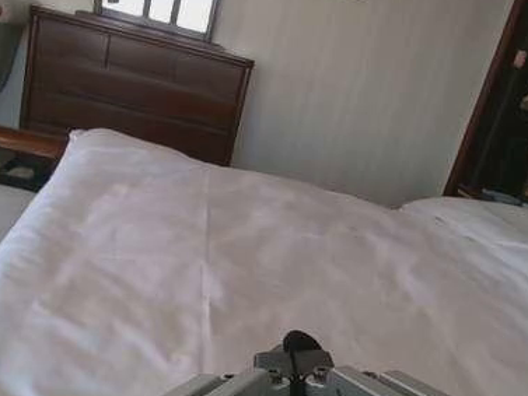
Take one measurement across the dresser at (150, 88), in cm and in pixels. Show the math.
Physical size ≈ 111.5 cm
Edge pixels: (27, 66), (242, 105)
Size in the image = √((242 − 27)² + (105 − 66)²) = 219 px
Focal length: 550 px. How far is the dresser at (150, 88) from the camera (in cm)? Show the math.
Depth = focal length × physical size ÷ size in the image = 550 × 111.5 ÷ 219 = 280.0 cm
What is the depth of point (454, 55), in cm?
349.4
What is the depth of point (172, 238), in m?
0.933
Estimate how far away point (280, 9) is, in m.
3.280
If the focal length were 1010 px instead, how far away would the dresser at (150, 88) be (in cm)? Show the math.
Depth = focal length × physical size ÷ size in the image = 1010 × 111.5 ÷ 219 = 514.2 cm
